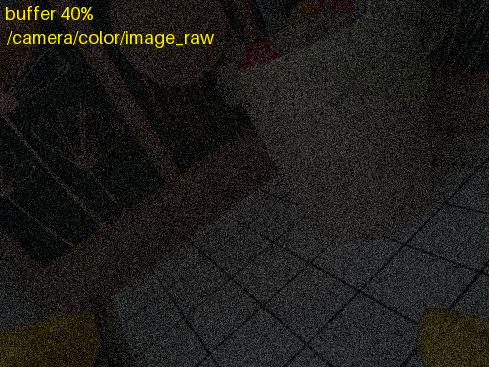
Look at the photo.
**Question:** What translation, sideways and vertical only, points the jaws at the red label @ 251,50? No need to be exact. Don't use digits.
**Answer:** zero centimetres to the left and six centimetres up

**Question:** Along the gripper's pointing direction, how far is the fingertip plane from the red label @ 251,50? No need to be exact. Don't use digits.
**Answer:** forty-two centimetres

